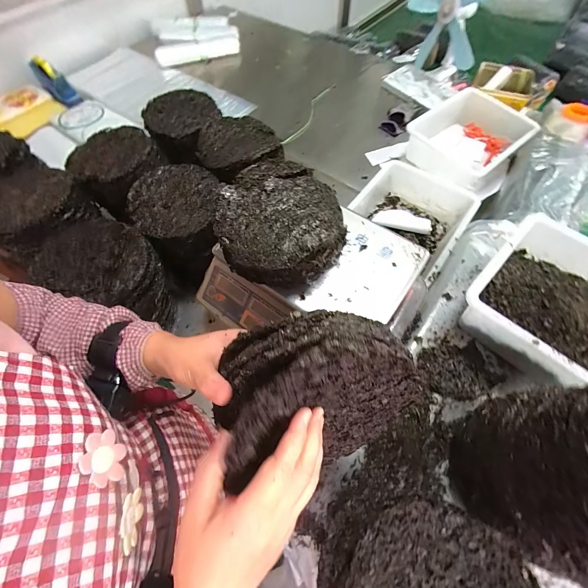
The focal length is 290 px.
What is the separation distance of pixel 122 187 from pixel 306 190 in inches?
18.05

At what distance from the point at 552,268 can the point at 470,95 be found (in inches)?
32.17

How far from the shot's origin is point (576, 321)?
1.558 ft

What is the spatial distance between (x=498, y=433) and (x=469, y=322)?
214mm

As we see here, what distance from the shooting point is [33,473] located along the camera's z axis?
187 mm

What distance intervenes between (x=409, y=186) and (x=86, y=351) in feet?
2.976

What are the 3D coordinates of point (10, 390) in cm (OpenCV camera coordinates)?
(-19.6, 6.7, 20.1)

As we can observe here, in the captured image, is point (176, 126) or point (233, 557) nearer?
point (233, 557)

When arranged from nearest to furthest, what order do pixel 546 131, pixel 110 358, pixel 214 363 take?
1. pixel 214 363
2. pixel 110 358
3. pixel 546 131

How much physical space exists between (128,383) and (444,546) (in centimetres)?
39.3

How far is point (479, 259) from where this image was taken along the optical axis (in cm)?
64.5

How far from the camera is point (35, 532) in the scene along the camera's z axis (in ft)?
0.574

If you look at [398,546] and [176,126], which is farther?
[176,126]

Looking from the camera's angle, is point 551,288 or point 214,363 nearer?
point 214,363

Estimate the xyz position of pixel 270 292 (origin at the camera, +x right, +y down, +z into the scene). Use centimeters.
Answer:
(-4.1, -0.3, 51.5)

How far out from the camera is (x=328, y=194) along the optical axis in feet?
1.646

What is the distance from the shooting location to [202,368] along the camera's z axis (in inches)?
10.92

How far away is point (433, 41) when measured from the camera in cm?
116.8

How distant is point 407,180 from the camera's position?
0.883 m

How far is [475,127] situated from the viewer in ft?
3.570

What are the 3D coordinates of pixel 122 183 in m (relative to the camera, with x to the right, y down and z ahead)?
(-0.393, -0.252, 0.667)

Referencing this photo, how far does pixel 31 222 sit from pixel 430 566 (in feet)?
2.809

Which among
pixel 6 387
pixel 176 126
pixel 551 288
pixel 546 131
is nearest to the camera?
pixel 6 387
